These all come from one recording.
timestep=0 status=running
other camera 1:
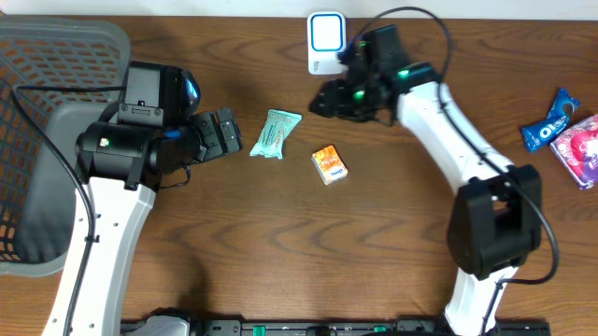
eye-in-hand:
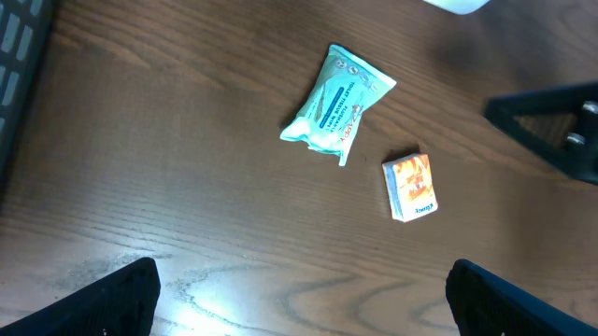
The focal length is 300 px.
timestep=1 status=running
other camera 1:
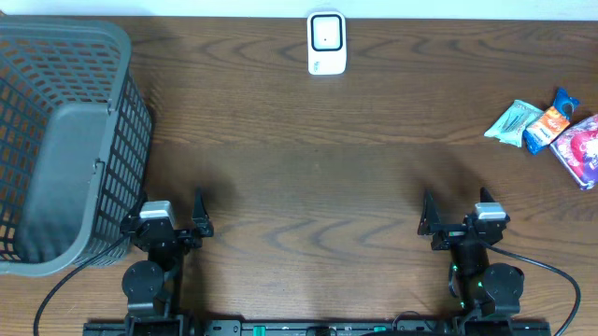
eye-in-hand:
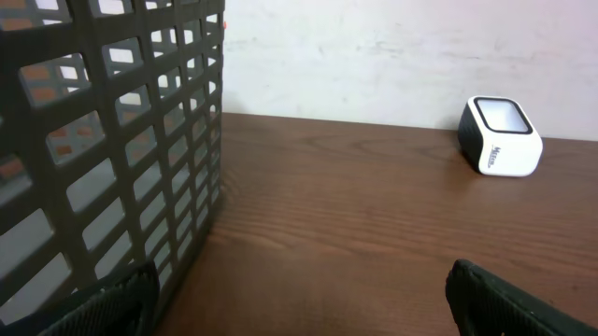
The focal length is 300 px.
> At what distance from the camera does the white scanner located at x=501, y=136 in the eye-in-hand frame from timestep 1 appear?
16.9 in
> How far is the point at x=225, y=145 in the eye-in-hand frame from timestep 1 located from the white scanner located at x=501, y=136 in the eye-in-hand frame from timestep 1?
16.6 in
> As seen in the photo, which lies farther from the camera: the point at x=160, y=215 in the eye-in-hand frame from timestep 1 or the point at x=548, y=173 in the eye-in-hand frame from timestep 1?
The point at x=548, y=173 in the eye-in-hand frame from timestep 1
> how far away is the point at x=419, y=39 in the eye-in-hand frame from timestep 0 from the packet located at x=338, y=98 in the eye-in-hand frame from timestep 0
6.7 in
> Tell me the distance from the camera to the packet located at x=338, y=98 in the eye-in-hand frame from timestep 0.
12.5 in
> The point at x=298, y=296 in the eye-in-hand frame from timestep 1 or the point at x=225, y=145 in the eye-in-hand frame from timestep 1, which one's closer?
The point at x=298, y=296 in the eye-in-hand frame from timestep 1
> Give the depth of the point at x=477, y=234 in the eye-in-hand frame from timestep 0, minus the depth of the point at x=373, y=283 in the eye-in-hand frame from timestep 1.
5.9 in
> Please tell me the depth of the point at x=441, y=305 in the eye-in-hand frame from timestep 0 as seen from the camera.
16.7 in
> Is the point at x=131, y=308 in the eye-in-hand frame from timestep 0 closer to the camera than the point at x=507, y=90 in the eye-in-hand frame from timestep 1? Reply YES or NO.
YES
